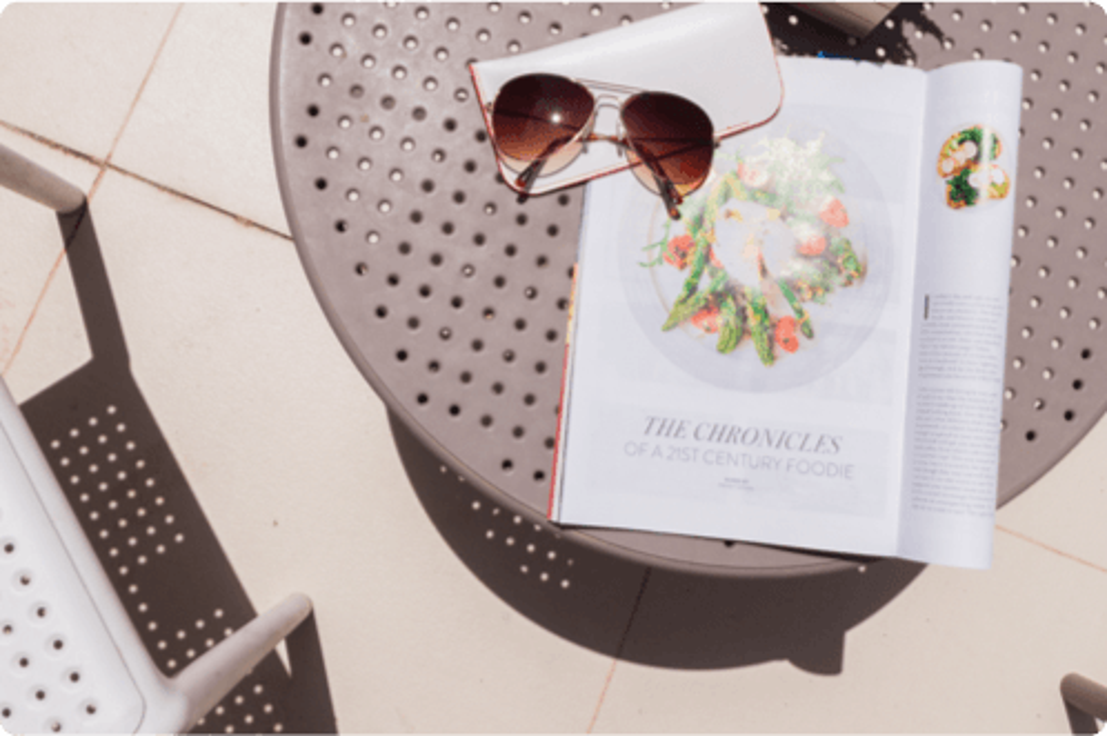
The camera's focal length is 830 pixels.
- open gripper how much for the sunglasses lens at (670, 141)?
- Close to 6.2 centimeters.
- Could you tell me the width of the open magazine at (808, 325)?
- Around 33.7 centimeters across.
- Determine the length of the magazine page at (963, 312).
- around 28.2 centimeters
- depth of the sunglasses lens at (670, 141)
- Somewhere near 47.9 centimeters.
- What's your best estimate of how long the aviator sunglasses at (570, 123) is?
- Approximately 13.0 centimeters.
